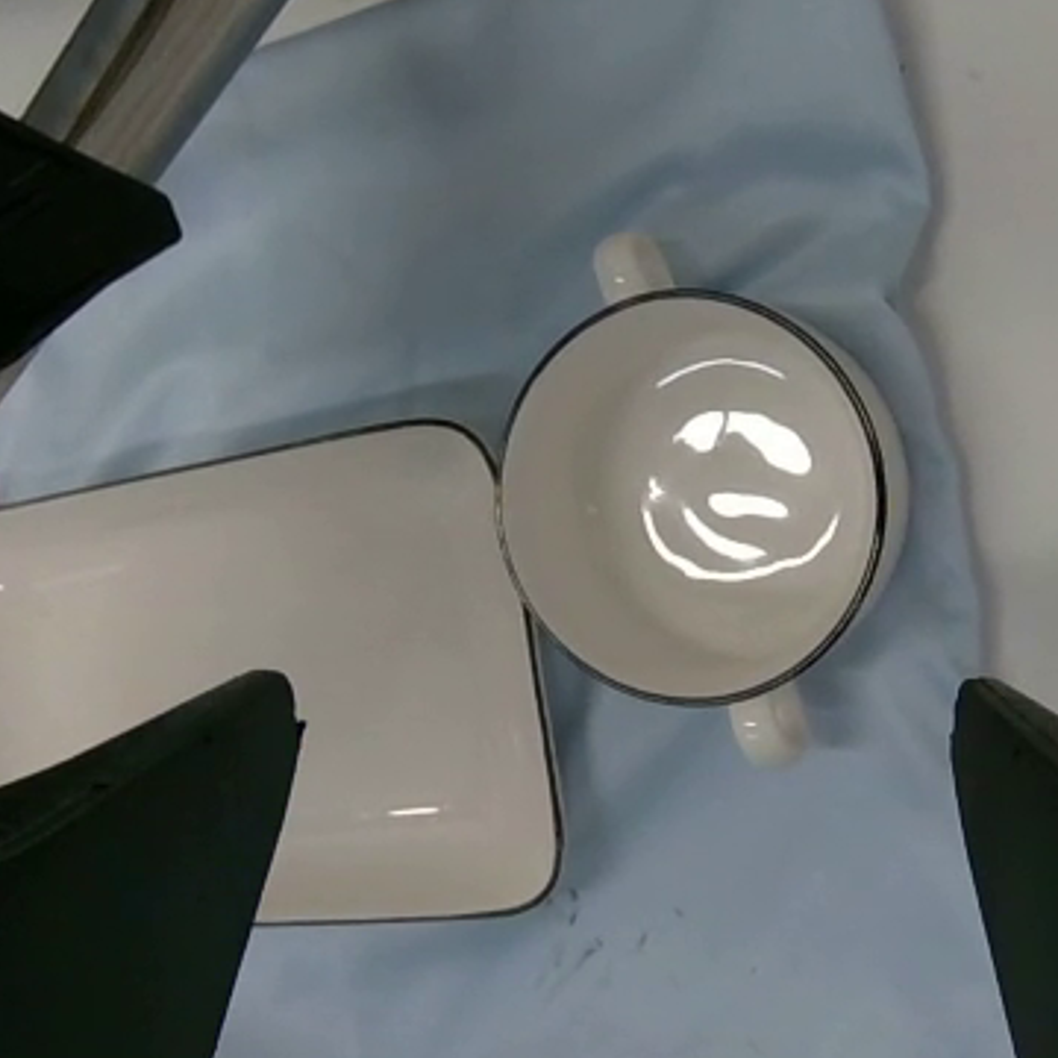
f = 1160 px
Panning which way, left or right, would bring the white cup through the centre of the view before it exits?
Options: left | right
right

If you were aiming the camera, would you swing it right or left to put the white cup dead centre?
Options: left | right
right

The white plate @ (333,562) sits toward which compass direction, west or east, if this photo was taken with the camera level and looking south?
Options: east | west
east

